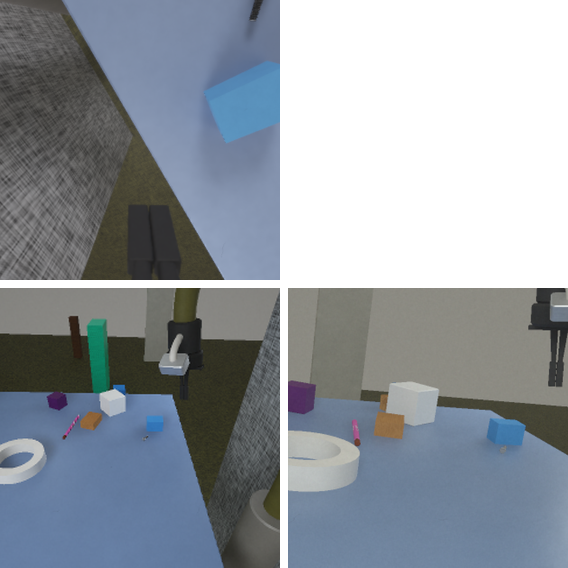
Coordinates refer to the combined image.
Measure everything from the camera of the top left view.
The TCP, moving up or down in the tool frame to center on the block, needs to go 4.6 centimeters up.
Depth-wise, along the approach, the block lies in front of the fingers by 4.8 centimeters.
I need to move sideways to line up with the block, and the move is 6.3 centimeters to the right.
